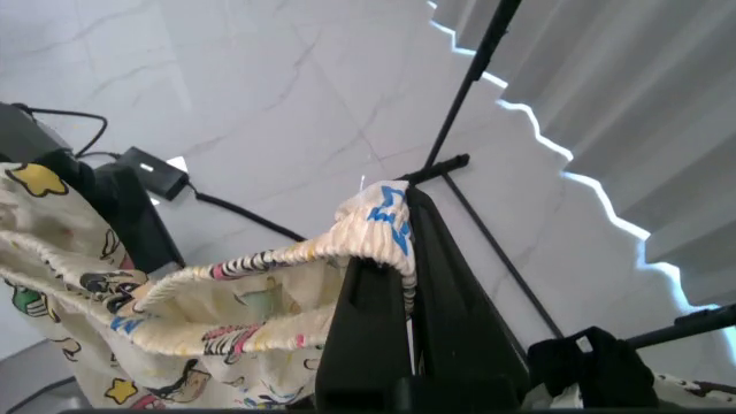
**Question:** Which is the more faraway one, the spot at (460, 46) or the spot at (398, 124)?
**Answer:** The spot at (460, 46)

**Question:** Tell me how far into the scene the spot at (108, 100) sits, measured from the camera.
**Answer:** About 4.1 ft

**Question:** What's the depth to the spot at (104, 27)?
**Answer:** About 4.6 ft

